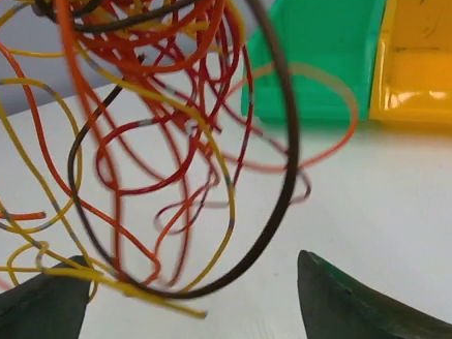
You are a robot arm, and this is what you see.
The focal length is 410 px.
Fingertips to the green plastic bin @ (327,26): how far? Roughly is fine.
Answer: About 44 cm
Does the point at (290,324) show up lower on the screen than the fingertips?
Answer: Yes
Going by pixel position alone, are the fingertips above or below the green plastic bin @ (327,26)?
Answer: Below
